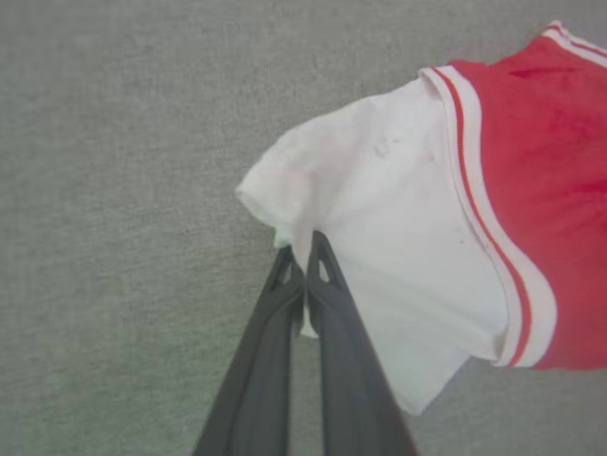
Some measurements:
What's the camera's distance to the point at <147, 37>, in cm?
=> 15.6
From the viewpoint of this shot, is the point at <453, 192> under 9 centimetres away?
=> no
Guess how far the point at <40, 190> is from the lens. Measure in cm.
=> 13.8
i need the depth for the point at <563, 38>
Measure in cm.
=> 16.0
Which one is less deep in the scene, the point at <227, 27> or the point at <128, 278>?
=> point at <128, 278>
